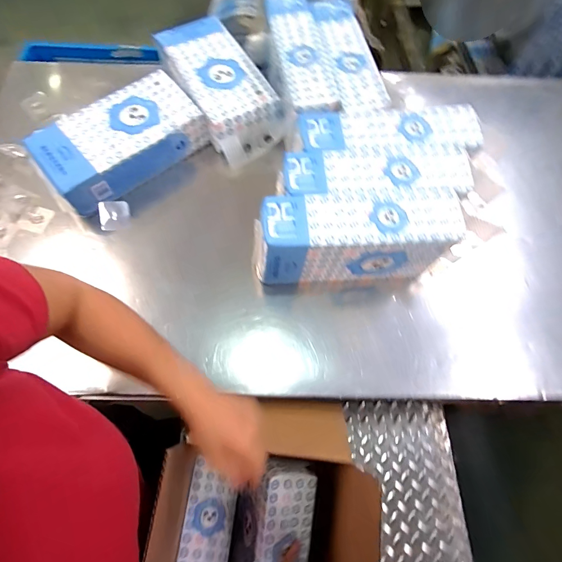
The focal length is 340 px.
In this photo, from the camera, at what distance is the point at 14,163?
71.3 cm

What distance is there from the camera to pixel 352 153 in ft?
1.87

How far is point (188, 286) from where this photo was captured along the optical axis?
65.1 centimetres

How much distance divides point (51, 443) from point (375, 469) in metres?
0.78

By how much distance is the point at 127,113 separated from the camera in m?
0.67

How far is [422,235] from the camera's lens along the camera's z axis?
0.51 meters

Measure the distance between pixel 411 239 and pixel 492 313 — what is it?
308 mm

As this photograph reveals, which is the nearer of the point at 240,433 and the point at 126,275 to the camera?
the point at 240,433

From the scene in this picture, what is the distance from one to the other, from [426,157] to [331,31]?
1.157 ft

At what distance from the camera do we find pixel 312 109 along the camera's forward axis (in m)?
0.61

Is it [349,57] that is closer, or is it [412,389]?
[412,389]

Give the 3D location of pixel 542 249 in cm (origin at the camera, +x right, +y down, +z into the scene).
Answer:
(54.4, -6.5, 70.9)

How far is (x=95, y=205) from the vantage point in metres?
0.66

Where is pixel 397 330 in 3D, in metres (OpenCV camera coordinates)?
(0.215, 0.092, 0.625)

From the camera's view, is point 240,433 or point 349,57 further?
point 349,57

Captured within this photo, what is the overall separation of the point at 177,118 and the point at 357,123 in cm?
35.7

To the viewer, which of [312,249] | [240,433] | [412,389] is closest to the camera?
[240,433]

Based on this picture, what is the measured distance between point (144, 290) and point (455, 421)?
1.24 meters

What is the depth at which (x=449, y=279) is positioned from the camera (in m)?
0.71

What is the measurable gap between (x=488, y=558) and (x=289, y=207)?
3.973ft

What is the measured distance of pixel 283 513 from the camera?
551 millimetres

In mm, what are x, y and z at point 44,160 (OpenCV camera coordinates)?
(-443, -225, 622)

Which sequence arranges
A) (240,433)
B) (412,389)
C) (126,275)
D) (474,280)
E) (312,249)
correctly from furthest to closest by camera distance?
(474,280)
(126,275)
(412,389)
(312,249)
(240,433)
